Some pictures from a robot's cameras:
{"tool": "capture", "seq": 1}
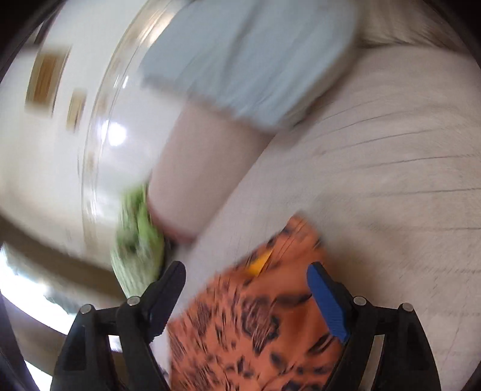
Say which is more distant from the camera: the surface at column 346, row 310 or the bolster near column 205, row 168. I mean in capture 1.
It would be the bolster near column 205, row 168.

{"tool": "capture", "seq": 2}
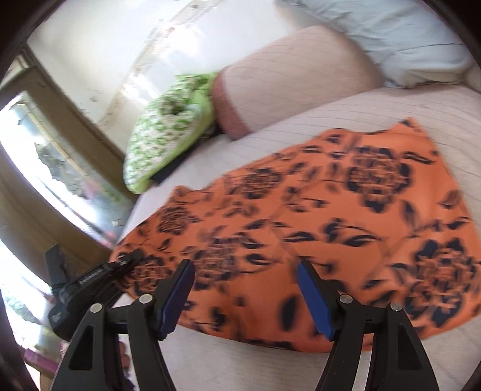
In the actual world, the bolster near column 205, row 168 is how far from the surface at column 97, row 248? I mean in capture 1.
About 48.7 inches, straight-line.

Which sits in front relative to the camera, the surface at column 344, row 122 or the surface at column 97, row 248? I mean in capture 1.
The surface at column 344, row 122, it seems.

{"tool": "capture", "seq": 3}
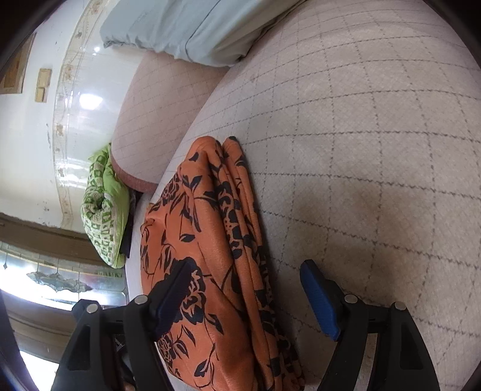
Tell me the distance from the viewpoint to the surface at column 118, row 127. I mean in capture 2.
Maybe 39.5 inches.

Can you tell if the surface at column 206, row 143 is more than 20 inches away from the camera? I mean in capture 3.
No.

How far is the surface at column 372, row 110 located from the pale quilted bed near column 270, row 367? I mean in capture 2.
Just about 16.1 inches.

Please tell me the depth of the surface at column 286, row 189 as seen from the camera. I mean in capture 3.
5.6 inches or so.

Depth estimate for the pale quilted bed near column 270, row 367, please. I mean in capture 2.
Around 4.7 inches.

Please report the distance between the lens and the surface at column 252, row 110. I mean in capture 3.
Looks like 7.6 inches.

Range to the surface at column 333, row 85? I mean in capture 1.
The depth is 9.2 inches.

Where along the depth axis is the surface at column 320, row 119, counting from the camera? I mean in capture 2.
Approximately 13.0 inches.

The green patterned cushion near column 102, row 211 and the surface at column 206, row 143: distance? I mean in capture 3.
That's roughly 20.6 inches.

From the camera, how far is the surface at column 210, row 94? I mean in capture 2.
Approximately 20.6 inches.

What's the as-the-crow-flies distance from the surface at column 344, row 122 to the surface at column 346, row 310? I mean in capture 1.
roughly 9.2 inches

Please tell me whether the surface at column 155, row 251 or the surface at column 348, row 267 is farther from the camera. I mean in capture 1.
The surface at column 155, row 251 is the farther one.

